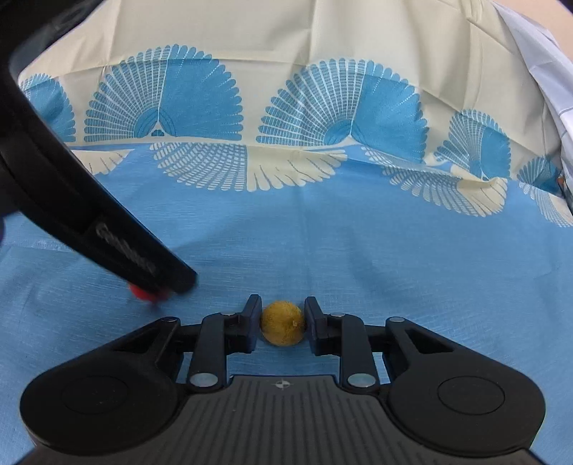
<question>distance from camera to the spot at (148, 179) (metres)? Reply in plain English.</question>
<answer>The spot at (148, 179) appears at a camera distance of 0.280 m.</answer>
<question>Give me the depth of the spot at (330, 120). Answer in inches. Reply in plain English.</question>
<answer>The spot at (330, 120) is at a depth of 14.4 in.</answer>
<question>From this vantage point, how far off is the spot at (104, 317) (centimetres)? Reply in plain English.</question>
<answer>Along the camera's viewing axis, the spot at (104, 317) is 13.9 cm out.</answer>
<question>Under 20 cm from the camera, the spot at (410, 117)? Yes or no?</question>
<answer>no</answer>
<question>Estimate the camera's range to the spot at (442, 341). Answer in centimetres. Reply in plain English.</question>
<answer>In camera coordinates, the spot at (442, 341) has a depth of 7.0 cm.</answer>
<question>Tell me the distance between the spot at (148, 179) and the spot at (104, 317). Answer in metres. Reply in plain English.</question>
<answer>A string stretched from the spot at (148, 179) to the spot at (104, 317) would measure 0.191 m.</answer>
